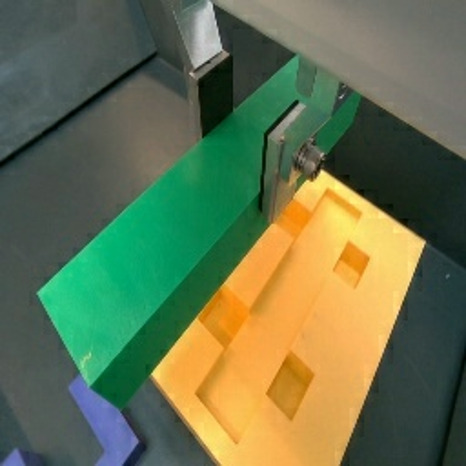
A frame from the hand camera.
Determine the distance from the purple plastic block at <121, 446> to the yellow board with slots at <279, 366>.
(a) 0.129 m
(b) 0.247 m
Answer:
a
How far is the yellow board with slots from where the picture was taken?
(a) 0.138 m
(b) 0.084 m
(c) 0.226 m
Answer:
c
